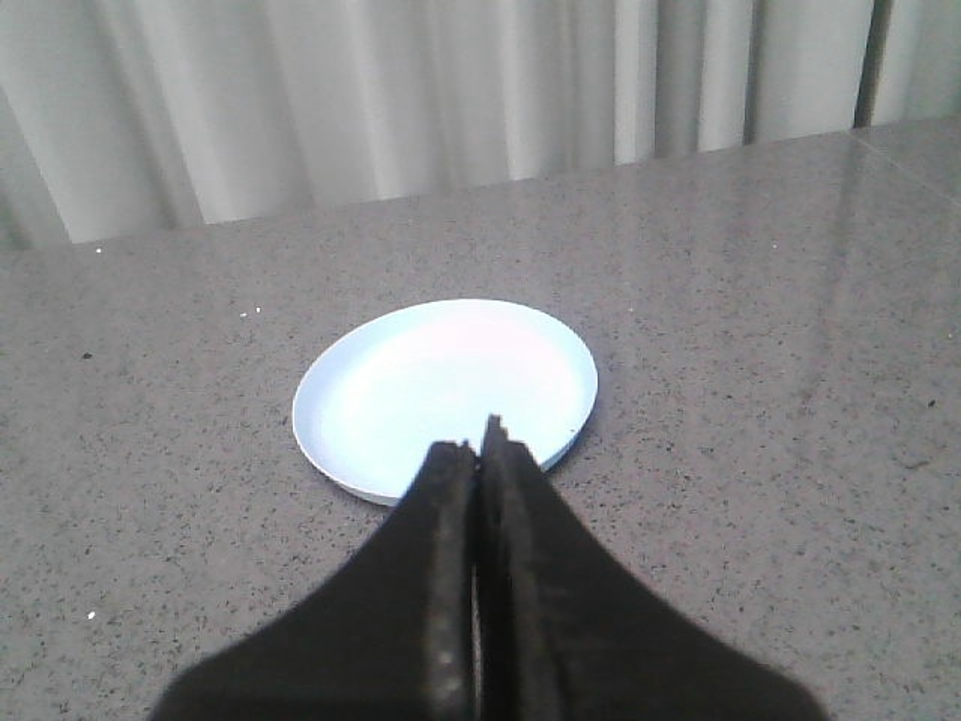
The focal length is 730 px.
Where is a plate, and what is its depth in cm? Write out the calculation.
Location: (415, 379)
Opposite edges: (293, 429), (593, 362)
Apparent size = √((593 − 293)² + (429 − 362)²) = 307 px
Physical size ≈ 18.4 cm
Distance from the camera = focal length × physical size / apparent size = 730 × 18.4 / 307 = 43.8 cm
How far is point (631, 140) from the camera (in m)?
0.736
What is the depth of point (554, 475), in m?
0.403
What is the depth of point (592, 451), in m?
0.415
